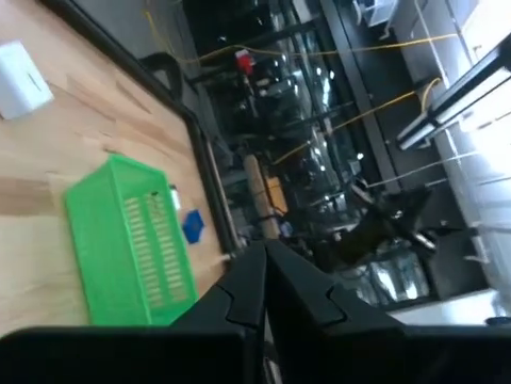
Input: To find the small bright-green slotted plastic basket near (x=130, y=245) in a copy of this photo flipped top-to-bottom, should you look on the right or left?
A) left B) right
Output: A
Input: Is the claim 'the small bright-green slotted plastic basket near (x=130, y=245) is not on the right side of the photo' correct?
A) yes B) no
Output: A
